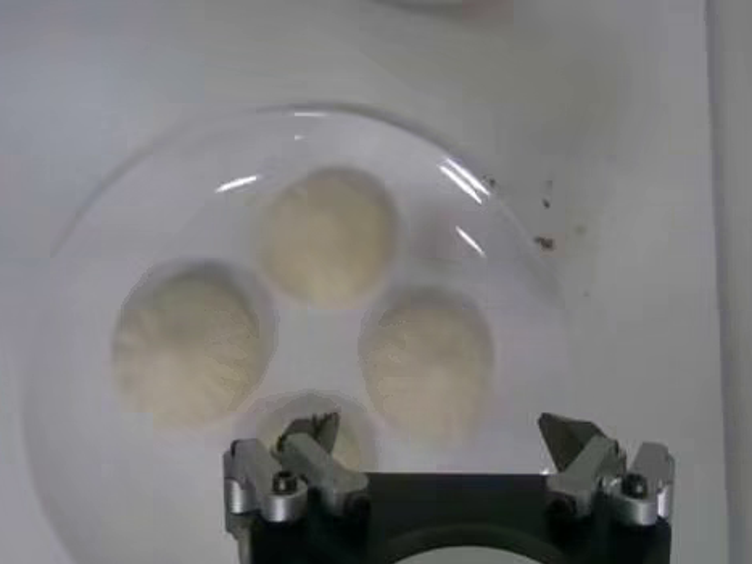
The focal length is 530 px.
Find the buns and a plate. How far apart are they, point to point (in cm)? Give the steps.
Buns: pixel (327, 237), depth ≈ 33.3 cm
Plate: pixel (89, 289), depth ≈ 28.9 cm
Gap in the image plane ≈ 12.9 cm
Depth gap = 33.3 − 28.9 = 4.4 cm
Straight-line distance = √(gap in the image plane² + depth gap²) = √(12.9² + 4.4²) = 13.6 cm
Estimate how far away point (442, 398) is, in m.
0.337
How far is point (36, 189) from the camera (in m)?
0.307
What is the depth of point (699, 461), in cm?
37.5
